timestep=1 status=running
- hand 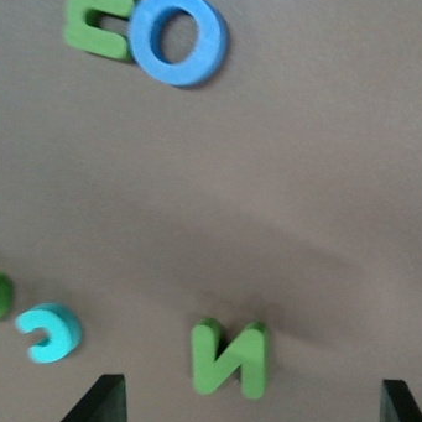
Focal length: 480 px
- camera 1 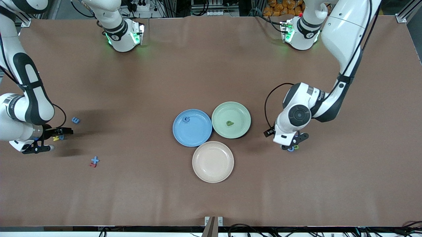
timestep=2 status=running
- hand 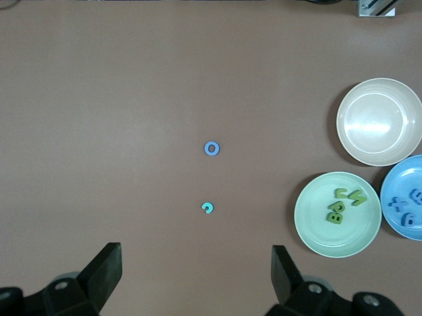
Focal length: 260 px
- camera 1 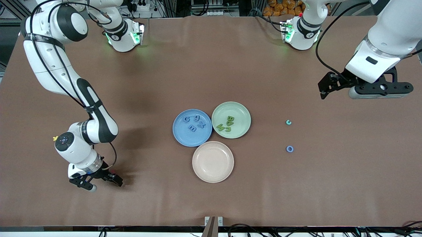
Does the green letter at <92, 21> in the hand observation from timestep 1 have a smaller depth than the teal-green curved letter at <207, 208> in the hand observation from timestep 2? yes
